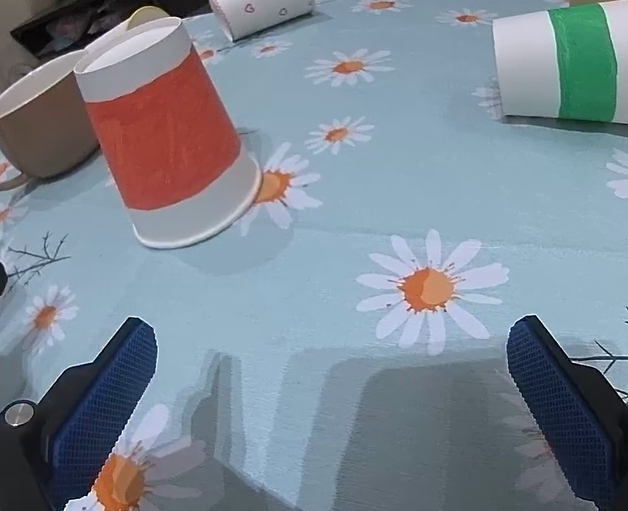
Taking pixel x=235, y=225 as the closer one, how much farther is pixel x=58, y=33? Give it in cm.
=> 79.5
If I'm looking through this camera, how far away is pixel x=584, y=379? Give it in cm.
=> 7.8
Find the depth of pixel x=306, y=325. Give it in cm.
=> 16.0
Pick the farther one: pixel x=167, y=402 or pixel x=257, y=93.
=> pixel x=257, y=93
